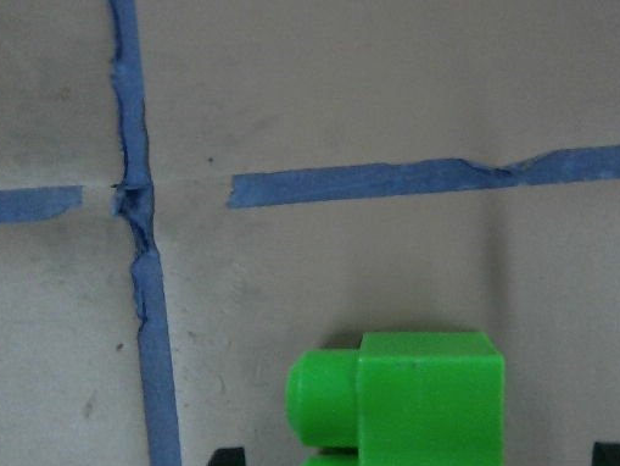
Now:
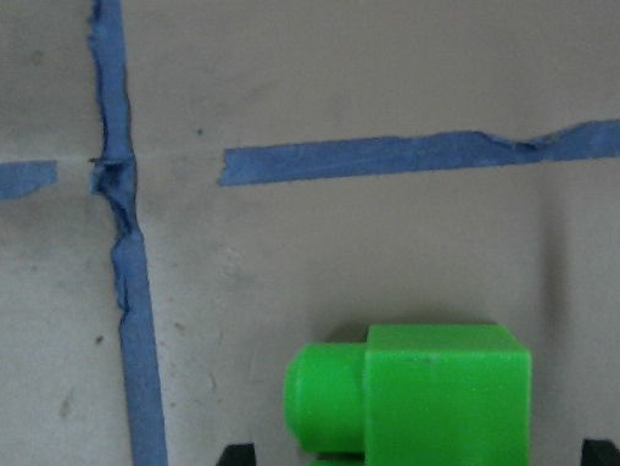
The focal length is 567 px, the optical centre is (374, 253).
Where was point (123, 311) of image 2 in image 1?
[141, 321]
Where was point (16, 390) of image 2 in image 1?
[44, 393]
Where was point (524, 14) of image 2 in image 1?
[501, 54]
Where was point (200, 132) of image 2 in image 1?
[211, 160]
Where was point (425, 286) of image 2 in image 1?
[414, 297]
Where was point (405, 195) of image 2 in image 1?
[395, 216]
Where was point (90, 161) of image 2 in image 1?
[112, 187]
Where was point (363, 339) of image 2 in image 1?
[357, 346]
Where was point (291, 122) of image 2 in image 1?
[293, 151]
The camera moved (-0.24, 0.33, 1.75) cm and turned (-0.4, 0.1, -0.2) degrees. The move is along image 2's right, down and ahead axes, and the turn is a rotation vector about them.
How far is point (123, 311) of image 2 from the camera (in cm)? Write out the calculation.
Match in image 1: (141, 321)
Lens distortion: small
Without the rotation = (141, 321) rotated by (0.4, -0.1, 0.2) degrees = (140, 316)
Shift in x = 140 − 123 = 17 px
Pixels from centre = 140 − 374 = -234 px
Depth = (focal length × move right − pixels from centre × move ahead) / shift = (567 × (-0.24) − (-234) × 1.75) / 17 = (-136.08 − (-409.5)) / 17 = 273.42 / 17 = 16.1 cm
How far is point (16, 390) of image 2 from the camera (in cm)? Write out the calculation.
Match in image 1: (44, 393)
Lens distortion: small
Without the rotation = (44, 393) rotated by (0.4, -0.1, 0.2) degrees = (43, 388)
Shift in x = 43 − 16 = 27 px
Pixels from centre = 43 − 374 = -331 px
Depth = (focal length × move right − pixels from centre × move ahead) / shift = (567 × (-0.24) − (-331) × 1.75) / 27 = (-136.08 − (-579.25)) / 27 = 443.17 / 27 = 16.4 cm
